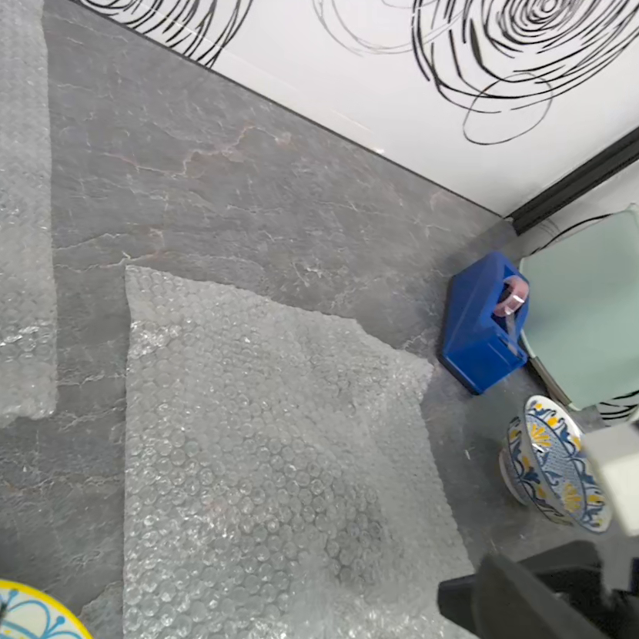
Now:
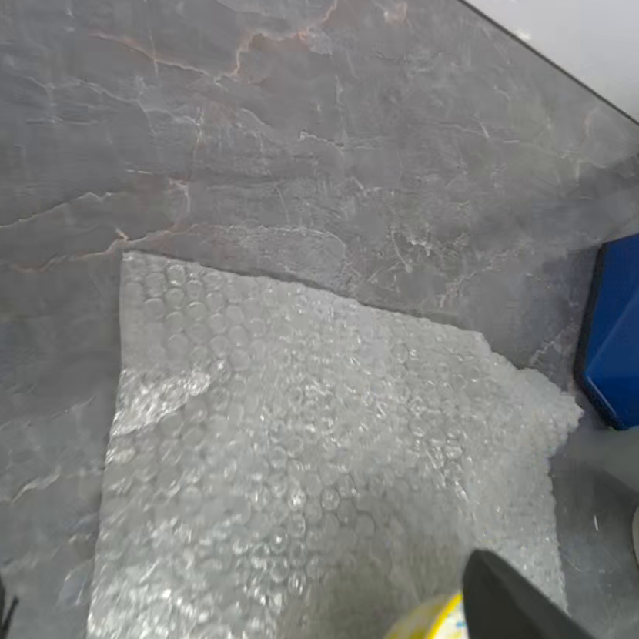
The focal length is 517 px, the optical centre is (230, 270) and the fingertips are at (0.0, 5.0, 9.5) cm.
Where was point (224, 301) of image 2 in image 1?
[186, 292]
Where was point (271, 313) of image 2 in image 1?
[216, 300]
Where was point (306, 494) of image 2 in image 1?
[249, 399]
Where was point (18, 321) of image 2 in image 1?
[75, 295]
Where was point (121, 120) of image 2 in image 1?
[121, 197]
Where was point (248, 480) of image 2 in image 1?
[211, 387]
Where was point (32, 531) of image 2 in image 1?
[91, 402]
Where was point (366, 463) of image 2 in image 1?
[283, 387]
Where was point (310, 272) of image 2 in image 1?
[241, 282]
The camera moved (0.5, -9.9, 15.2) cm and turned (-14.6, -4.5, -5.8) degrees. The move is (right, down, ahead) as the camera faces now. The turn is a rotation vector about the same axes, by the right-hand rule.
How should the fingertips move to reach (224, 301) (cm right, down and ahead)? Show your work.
In image 1: (186, 292)
Lens distortion: small
Without the rotation = (186, 292) rotated by (14.6, 4.5, 5.8) degrees = (231, 156)
Shift in y = 156 - 301 = -145 px
Pixels from centre = 156 - 270 = -114 px
Depth = (focal length * move down - pixels from centre * move ahead) / shift = (517 * (-9.9) - (-114) * 15.2) / (-145) = (-5118.3 - (-1732.8)) / (-145) = -3385.5 / (-145) = 23.3 cm
Right of the camera = (x - centre x) * depth / focal length = (224 - 230) * 23.3 / 517 = -0.3 cm
Down from the camera = (y - centre y) * depth / focal length = (301 - 270) * 23.3 / 517 = 1.4 cm
From the fingertips = (right, down, depth) - fingertips = (-0.3, 1.4, 23.3) - (0.0, 5.0, 9.5) = (-0.3, -3.6, 13.8) cm
Between the fingers? no
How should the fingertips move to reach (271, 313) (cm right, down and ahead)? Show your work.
In image 1: (216, 300)
Lens distortion: small
Without the rotation = (216, 300) rotated by (14.6, 4.5, 5.8) degrees = (261, 168)
Shift in y = 168 - 313 = -145 px
Pixels from centre = 168 - 270 = -102 px
Depth = (focal length * move down - pixels from centre * move ahead) / shift = (517 * (-9.9) - (-102) * 15.2) / (-145) = (-5118.3 - (-1550.4)) / (-145) = -3567.9 / (-145) = 24.6 cm
Right of the camera: about 2.0 cm
Down from the camera: about 1.9 cm
From the fingertips = (right, down, depth) - fingertips = (2.0, 1.9, 24.6) - (0.0, 5.0, 9.5) = (2.0, -3.1, 15.1) cm
Between the fingers? no
